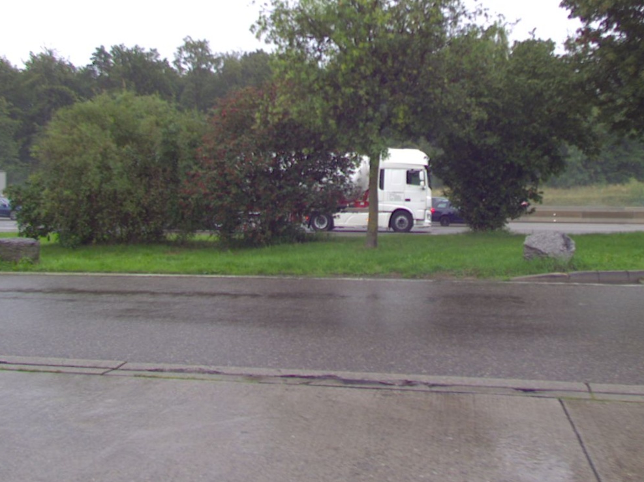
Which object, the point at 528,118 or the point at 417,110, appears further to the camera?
the point at 528,118

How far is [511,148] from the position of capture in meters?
17.1

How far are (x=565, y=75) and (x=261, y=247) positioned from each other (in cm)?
894

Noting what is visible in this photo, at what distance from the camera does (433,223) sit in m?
37.7

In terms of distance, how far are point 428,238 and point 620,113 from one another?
234 inches

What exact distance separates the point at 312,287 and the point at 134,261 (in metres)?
5.60

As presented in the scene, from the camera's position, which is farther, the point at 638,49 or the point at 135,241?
the point at 135,241

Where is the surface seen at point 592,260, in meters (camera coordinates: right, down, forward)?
(4.77, 0.33, 11.26)

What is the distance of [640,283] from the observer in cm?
1053

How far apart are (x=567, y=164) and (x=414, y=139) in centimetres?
463

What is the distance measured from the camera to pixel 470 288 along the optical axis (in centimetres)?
1133

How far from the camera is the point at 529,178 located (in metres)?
17.5

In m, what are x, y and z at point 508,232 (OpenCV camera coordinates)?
(5.16, -0.23, 17.75)

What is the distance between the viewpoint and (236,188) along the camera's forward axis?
16129 millimetres

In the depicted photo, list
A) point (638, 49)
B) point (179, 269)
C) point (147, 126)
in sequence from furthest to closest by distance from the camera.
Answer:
point (147, 126) > point (638, 49) > point (179, 269)

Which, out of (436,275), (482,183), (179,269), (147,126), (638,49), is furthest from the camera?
(482,183)

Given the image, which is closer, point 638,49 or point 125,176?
point 638,49

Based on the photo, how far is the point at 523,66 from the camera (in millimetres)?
16738

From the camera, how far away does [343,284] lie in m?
10.7

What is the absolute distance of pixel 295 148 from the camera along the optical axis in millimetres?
16428

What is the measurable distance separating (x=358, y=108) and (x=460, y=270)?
13.1 feet

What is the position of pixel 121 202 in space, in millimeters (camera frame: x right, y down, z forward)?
(-5207, -1002, 17222)

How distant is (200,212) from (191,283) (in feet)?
22.3
